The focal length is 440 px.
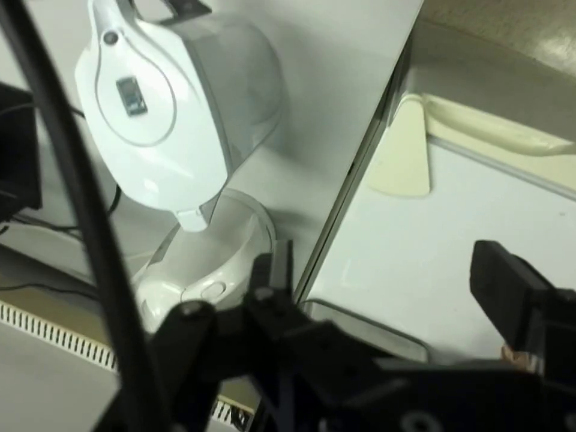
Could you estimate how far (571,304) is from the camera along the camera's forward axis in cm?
11.6

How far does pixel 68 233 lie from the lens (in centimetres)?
81.5

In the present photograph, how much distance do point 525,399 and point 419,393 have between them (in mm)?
23

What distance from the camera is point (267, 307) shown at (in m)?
0.12

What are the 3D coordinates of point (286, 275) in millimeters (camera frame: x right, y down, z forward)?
(0, 18, 137)

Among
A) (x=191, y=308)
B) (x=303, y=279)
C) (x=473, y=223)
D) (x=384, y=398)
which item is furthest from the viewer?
(x=303, y=279)

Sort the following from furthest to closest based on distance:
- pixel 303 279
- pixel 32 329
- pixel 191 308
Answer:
pixel 32 329 → pixel 303 279 → pixel 191 308

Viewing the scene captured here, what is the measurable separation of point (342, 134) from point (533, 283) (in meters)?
0.39

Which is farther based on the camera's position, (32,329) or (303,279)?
(32,329)

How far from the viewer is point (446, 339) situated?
1.893ft

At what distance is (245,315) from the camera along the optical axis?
12.0cm

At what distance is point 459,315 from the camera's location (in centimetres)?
54.9

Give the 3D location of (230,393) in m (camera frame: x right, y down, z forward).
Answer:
(-0.095, 0.298, 0.741)

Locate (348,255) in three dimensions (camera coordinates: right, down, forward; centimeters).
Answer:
(7.6, 5.0, 55.0)

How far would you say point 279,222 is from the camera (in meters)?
0.59

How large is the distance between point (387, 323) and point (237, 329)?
50.9cm

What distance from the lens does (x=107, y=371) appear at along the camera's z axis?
81.6 cm

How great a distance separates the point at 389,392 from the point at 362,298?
0.52m

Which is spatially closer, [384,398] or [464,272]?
[384,398]

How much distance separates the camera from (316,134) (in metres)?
0.51

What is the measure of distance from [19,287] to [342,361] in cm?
92.2

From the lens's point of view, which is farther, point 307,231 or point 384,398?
point 307,231

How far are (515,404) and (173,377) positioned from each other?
6.9cm
